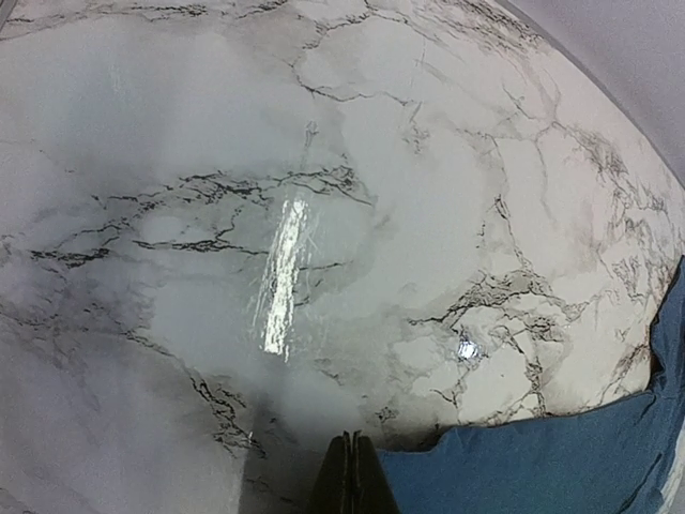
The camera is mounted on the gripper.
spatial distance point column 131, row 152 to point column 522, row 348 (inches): 8.3
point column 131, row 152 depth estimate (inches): 4.2
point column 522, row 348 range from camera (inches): 7.3
